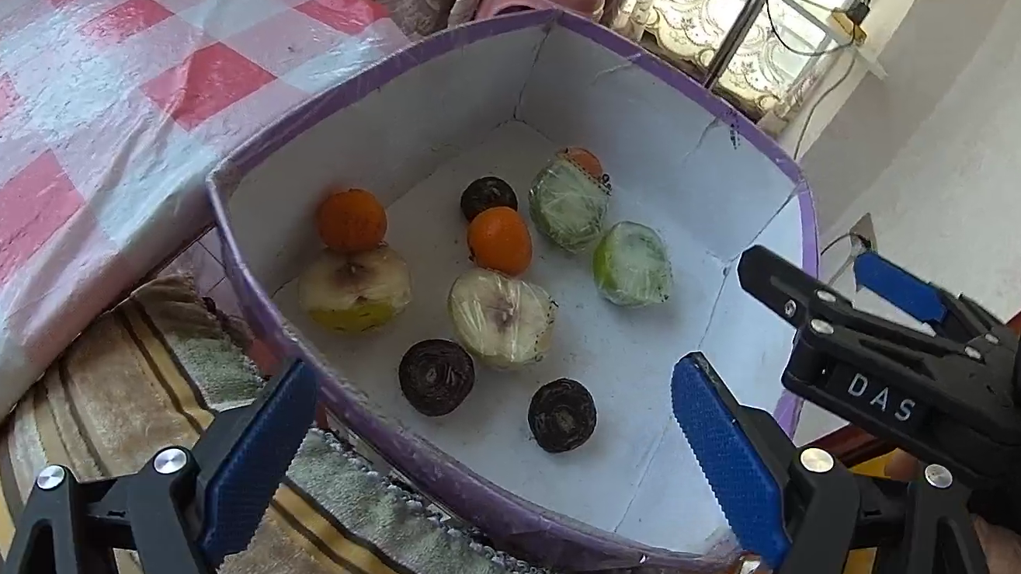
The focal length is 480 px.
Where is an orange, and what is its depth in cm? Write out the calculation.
Location: (352, 220)
Edge pixels: (345, 191), (357, 253)
Size in pixels = sqrt((357 - 345)**2 + (253 - 191)**2) = 63 px
Real size ~ 3.4 cm
Depth = focal length * real size / size in pixels = 480 * 3.4 / 63 = 25.9 cm
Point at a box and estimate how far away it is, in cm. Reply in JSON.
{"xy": [474, 102], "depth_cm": 34.9}
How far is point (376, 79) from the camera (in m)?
0.237
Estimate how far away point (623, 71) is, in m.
0.356
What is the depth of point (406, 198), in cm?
33.5
